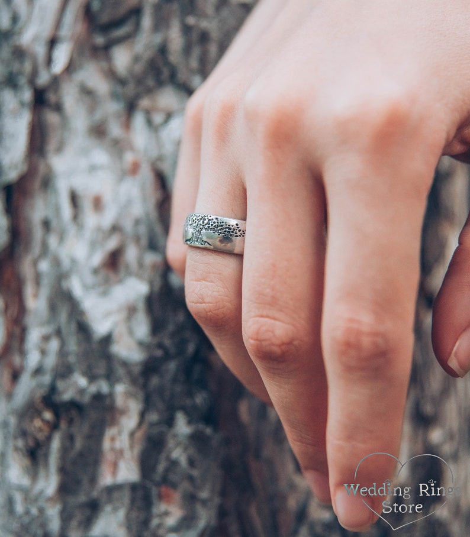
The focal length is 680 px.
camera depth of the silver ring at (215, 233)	17 cm
